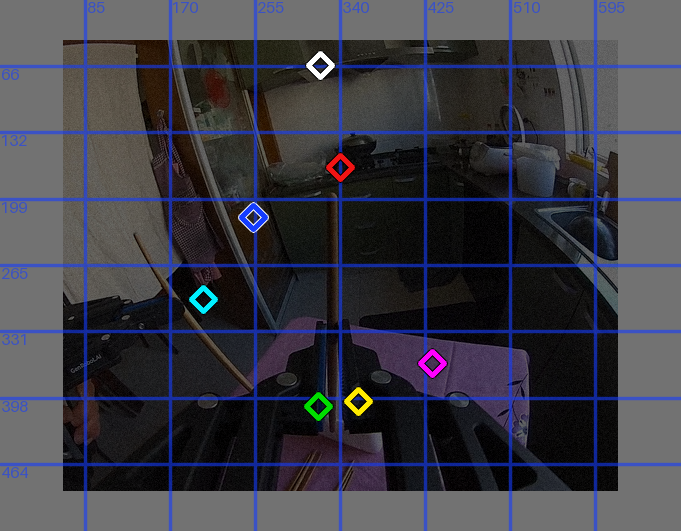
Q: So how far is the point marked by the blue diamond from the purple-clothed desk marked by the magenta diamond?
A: 1389 mm
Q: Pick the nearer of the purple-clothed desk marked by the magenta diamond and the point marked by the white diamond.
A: The purple-clothed desk marked by the magenta diamond
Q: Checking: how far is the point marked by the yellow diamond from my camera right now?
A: 73 mm
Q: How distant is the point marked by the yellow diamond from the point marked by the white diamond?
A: 1799 mm
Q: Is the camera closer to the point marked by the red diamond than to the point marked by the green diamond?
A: No
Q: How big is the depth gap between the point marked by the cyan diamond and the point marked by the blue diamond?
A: 646 mm
